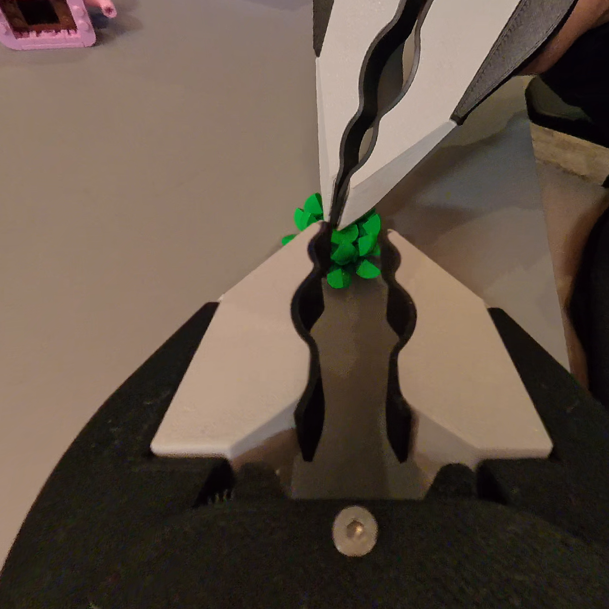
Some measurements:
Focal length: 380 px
Prompt: Figure out whether the surface at x=485, y=104 or the surface at x=457, y=393 is nearer the camera.
Response: The surface at x=457, y=393

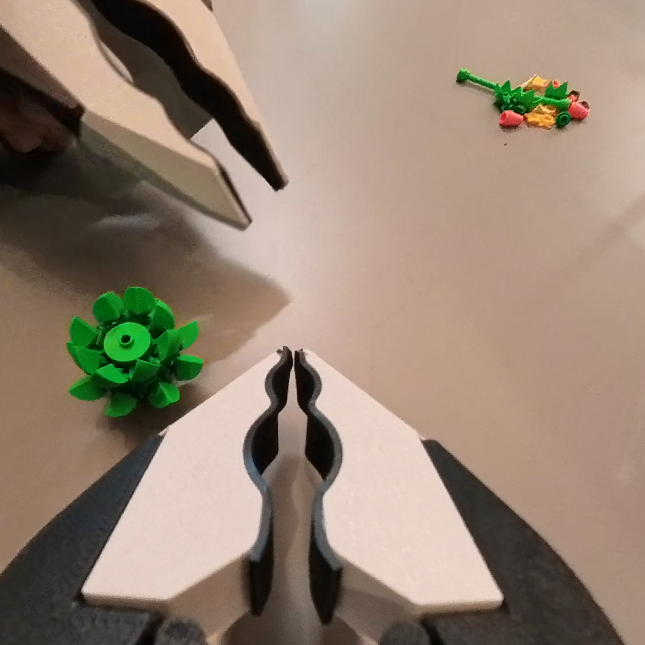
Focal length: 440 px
Prompt: Figure out whether the surface at x=5, y=550 or the surface at x=493, y=165 is nearer the camera.
Response: The surface at x=5, y=550

